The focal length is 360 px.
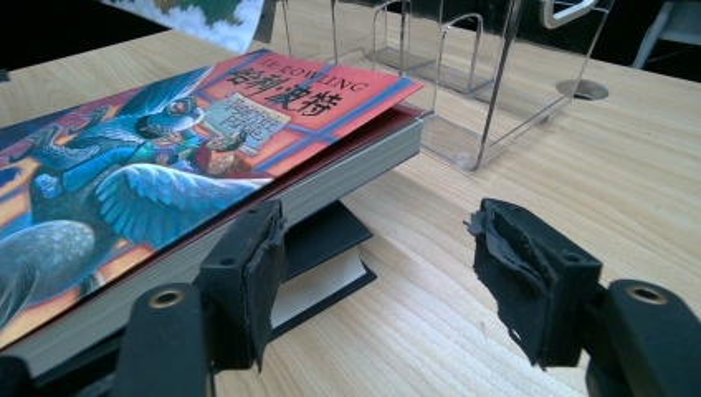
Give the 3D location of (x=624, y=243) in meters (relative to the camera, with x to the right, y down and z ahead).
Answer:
(0.162, 0.027, 0.211)

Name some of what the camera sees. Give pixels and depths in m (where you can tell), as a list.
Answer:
- clear acrylic rack (463, 91)
- red book (207, 166): 0.158 m
- black-covered book (326, 265): 0.182 m

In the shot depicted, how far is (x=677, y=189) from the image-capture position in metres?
0.24

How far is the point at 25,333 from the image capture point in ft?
0.34

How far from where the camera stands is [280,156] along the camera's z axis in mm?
150

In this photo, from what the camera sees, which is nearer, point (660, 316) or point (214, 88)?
point (660, 316)

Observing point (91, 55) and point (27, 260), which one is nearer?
point (27, 260)

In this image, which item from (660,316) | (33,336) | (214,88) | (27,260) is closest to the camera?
(660,316)

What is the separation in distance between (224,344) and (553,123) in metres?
0.33

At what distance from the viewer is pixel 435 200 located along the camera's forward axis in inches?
9.65

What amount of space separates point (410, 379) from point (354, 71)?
161 mm

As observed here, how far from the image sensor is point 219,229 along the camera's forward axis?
0.13m

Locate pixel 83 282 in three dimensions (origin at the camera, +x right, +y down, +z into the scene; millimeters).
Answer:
(-87, 27, 116)

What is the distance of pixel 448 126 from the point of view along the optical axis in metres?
0.31

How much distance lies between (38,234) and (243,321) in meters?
0.12

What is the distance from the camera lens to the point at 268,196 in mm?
145

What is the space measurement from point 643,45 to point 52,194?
200.5cm

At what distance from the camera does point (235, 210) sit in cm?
13.7
